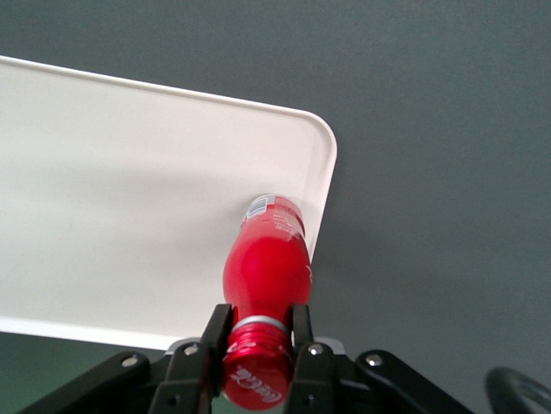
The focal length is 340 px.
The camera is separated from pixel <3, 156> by 27.8 cm.
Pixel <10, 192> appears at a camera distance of 28.9 cm.
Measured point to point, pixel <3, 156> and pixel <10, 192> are 3.1 cm apart.
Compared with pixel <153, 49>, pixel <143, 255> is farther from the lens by 6.2 cm.
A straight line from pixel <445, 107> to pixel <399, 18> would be 8.1 cm long.
